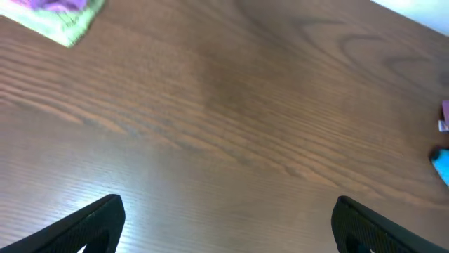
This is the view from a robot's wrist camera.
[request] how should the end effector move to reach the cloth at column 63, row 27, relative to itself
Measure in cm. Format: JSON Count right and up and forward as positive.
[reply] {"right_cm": -20.6, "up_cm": 6.0, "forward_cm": 24.1}
